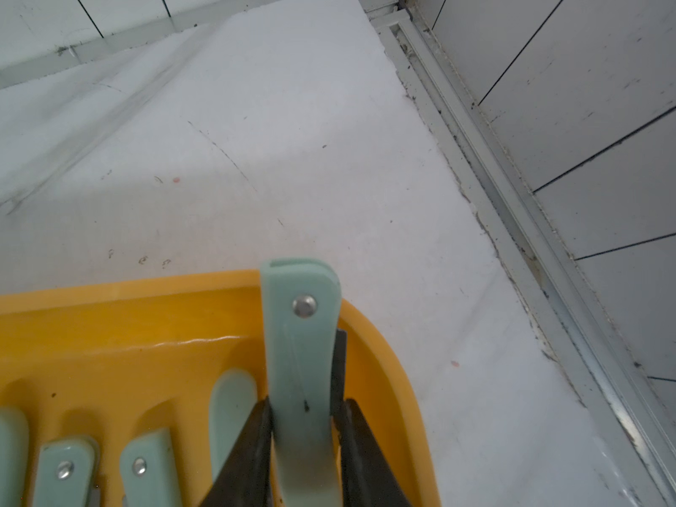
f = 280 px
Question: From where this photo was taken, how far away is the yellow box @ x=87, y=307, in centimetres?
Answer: ~8.0 cm

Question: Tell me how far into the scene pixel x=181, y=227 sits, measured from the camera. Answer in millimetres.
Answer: ~152 mm

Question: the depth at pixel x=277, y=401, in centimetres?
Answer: ~8.4 cm

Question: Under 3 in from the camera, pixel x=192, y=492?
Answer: no

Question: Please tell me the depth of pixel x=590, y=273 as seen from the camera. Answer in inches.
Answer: ~8.5 in

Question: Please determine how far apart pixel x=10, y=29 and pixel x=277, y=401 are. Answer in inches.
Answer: ~11.0 in

